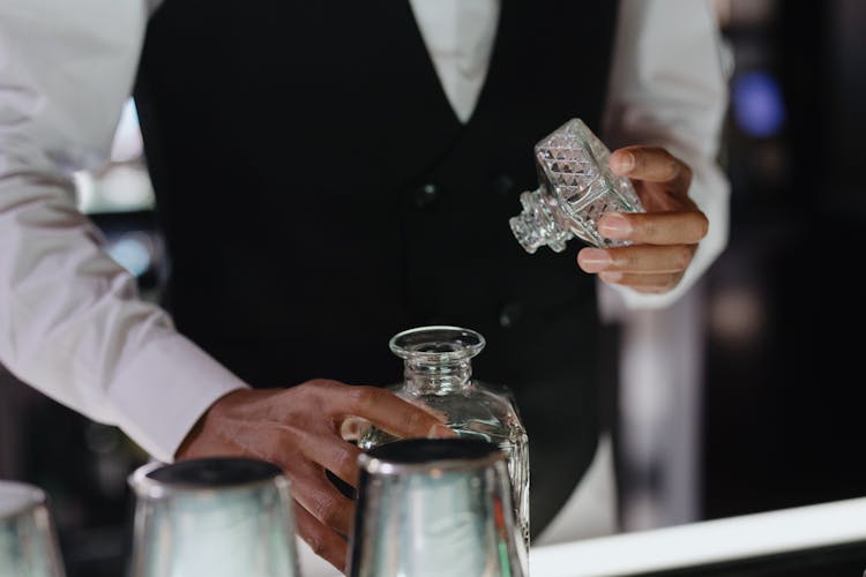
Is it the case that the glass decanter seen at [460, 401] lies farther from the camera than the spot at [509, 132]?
no
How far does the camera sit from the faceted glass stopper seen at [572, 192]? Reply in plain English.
The faceted glass stopper seen at [572, 192] appears at a camera distance of 115.7 centimeters.
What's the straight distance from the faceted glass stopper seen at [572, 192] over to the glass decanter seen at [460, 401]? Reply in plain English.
From the faceted glass stopper seen at [572, 192] to the glass decanter seen at [460, 401] it is 16.7 centimeters.
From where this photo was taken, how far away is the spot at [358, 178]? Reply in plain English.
The distance from the camera to the spot at [358, 178] is 150.2 centimeters.
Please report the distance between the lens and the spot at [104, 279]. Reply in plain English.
The range from the camera to the spot at [104, 279] is 132.6 centimeters.
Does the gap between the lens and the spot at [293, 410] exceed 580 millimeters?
yes
